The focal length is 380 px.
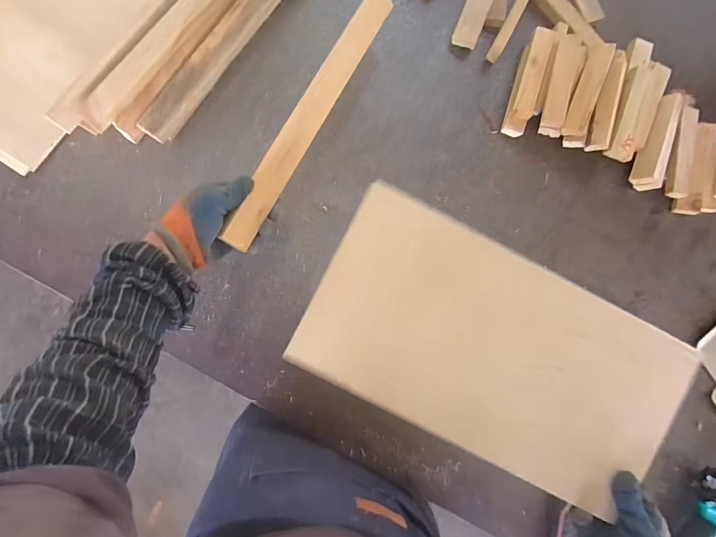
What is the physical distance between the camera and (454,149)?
0.627 meters

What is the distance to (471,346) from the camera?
1.461 feet

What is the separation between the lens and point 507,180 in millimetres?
638

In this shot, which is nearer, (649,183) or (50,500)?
(50,500)

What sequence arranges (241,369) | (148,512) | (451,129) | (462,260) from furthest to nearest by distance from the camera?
1. (148,512)
2. (451,129)
3. (241,369)
4. (462,260)

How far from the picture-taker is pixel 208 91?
1.911 feet

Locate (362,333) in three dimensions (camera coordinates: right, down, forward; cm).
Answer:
(0.5, 7.7, 44.2)

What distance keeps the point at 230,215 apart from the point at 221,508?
0.333 metres

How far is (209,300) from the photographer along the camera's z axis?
569mm

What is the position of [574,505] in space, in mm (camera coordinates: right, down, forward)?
(252, 276, 442)

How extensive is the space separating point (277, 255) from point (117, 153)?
0.923 ft

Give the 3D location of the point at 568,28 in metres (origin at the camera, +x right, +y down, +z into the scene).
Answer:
(0.358, -0.408, 0.645)

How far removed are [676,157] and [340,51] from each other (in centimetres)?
58.3

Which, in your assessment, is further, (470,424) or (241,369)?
(241,369)

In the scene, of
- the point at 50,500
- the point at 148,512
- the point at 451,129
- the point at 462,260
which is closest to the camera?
the point at 50,500

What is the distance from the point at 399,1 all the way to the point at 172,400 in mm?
1355

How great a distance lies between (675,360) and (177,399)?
139.3 cm

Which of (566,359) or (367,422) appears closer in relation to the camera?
(566,359)

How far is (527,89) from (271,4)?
1.403 feet

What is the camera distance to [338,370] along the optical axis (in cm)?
44.1

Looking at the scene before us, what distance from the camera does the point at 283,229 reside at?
584mm

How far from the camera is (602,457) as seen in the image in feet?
1.459

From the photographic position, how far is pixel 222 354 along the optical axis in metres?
0.570
